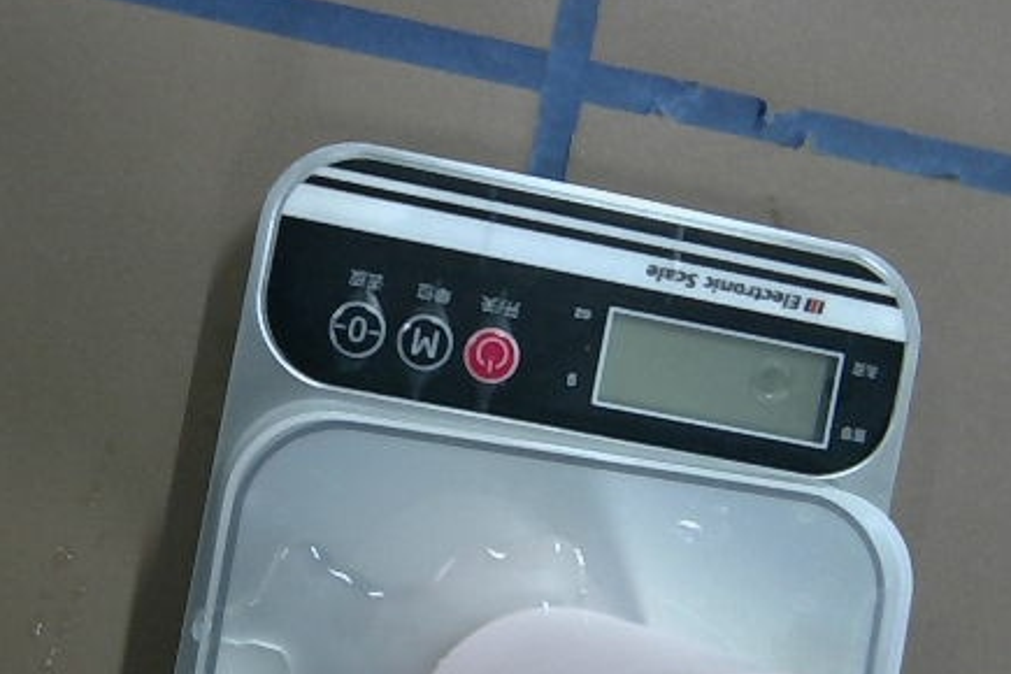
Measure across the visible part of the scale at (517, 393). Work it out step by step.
Actual size ≈ 14.6 cm
Edges: (205, 521), (899, 652)
Size in the image = √((899 - 205)² + (652 - 521)²) = 706 px
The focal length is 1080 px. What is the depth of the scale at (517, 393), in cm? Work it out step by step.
Distance = focal length × actual size / size in the image = 1080 × 14.6 / 706 = 22.3 cm
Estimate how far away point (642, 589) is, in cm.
21.8
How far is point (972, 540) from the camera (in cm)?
26.5
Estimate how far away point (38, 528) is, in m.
0.239
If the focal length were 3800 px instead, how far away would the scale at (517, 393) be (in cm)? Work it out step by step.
Distance = focal length × actual size / size in the image = 3800 × 14.6 / 706 = 78.6 cm
